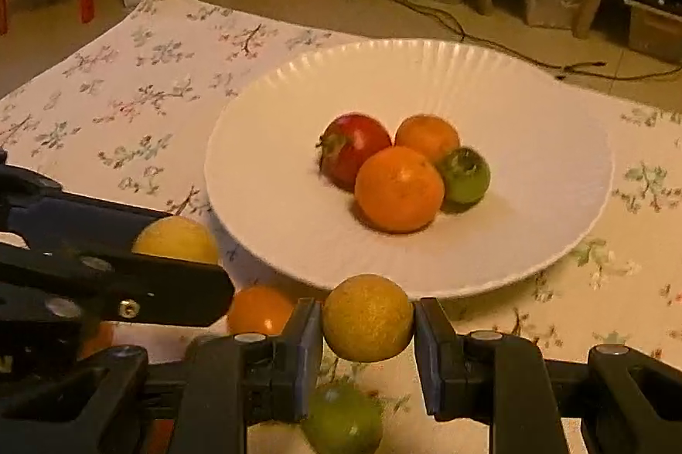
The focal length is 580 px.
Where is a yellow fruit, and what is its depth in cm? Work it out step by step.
Location: (369, 314)
Opposite edges: (367, 275), (367, 361)
Size in the image = 361 - 275 = 86 px
Physical size ~ 2.2 cm
Distance from the camera = focal length * physical size / size in the image = 580 * 2.2 / 86 = 14.8 cm
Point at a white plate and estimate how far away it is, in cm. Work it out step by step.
Location: (549, 154)
Opposite edges: (207, 150), (609, 185)
Size in the image = sqrt((609 - 207)**2 + (185 - 150)**2) = 404 px
Physical size ~ 20.5 cm
Distance from the camera = focal length * physical size / size in the image = 580 * 20.5 / 404 = 29.4 cm
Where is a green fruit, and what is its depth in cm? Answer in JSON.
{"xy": [342, 425], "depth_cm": 19.7}
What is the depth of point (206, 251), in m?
0.161
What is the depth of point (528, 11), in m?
1.206
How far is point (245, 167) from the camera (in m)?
0.298
